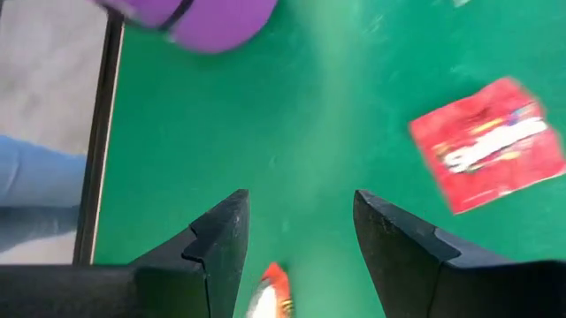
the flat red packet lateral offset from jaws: 13.2 centimeters right
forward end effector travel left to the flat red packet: 9.0 centimeters
